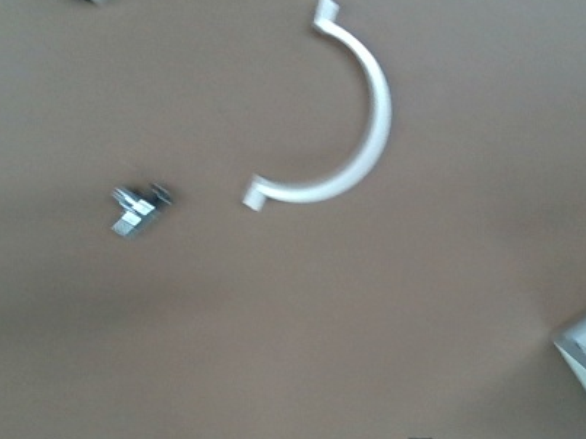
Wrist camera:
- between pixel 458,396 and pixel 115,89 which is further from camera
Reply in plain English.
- That would be pixel 458,396.
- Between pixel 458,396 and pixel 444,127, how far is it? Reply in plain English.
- About 29.5 cm apart.
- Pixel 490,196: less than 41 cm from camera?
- No.
